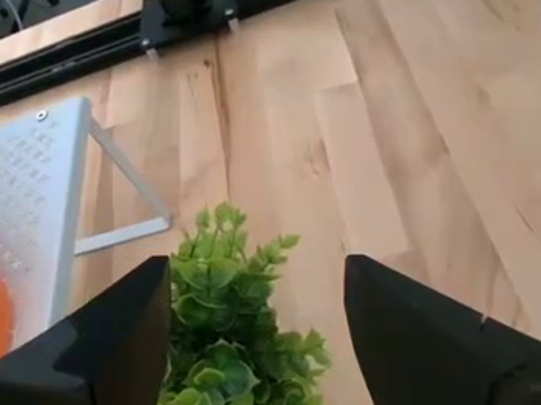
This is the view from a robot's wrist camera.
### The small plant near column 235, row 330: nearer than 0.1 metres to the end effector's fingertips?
No.

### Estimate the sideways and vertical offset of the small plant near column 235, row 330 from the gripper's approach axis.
Left 0.002 metres, then down 0.080 metres.

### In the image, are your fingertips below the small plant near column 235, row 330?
No.

